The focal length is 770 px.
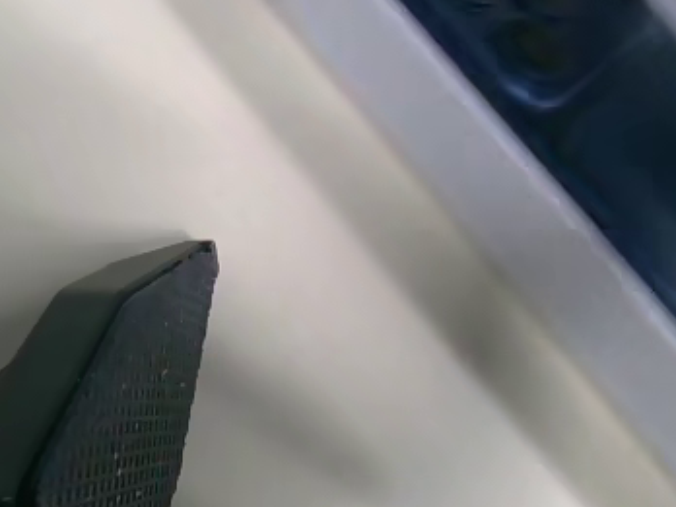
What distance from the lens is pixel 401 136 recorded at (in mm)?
136

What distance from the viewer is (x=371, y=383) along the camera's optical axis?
0.11 m

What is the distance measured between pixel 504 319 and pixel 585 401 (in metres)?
0.02

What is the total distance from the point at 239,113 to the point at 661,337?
7.7 cm

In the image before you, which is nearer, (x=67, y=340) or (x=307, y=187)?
(x=67, y=340)

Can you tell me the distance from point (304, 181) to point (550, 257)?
0.04 meters

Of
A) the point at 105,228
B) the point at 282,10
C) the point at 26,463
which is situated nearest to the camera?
the point at 26,463

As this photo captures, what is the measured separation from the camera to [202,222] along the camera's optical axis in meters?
0.11

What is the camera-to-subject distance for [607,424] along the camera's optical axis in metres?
0.13

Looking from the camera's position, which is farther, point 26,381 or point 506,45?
point 506,45

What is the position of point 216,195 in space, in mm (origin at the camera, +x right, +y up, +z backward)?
(-18, 9, -116)

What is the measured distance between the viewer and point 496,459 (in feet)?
0.39

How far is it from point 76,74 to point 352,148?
0.05m

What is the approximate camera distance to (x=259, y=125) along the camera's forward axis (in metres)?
0.13

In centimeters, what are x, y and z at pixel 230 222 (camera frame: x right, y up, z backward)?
(-1.6, 0.5, -11.5)

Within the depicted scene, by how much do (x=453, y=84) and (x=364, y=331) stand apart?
0.04m

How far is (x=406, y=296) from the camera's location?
12.5cm

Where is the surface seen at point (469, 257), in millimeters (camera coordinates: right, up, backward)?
(23, -1, -134)

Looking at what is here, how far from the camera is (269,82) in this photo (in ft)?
0.43

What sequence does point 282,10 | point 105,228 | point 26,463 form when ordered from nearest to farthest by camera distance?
point 26,463, point 105,228, point 282,10

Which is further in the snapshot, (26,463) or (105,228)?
(105,228)

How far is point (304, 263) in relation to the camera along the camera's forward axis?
11.8 centimetres

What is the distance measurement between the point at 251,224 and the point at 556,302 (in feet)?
0.18
